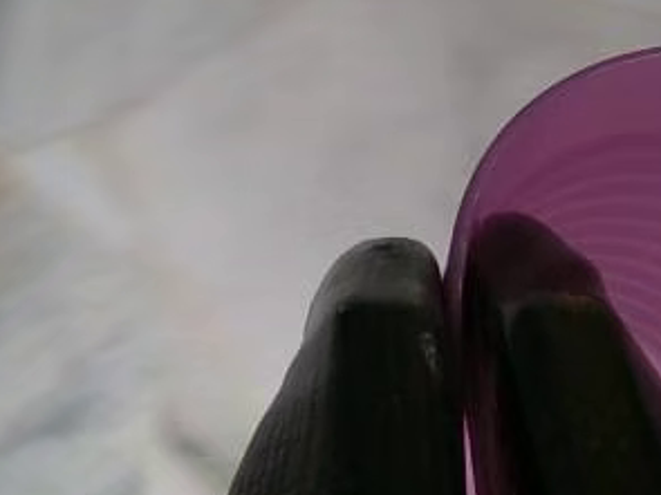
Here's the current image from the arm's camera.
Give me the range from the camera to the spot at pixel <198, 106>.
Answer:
83.9cm
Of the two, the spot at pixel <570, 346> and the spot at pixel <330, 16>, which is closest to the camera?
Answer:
the spot at pixel <570, 346>
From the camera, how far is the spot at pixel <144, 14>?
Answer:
86.8cm
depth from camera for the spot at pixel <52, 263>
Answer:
84.2cm
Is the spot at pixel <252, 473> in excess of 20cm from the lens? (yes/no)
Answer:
no
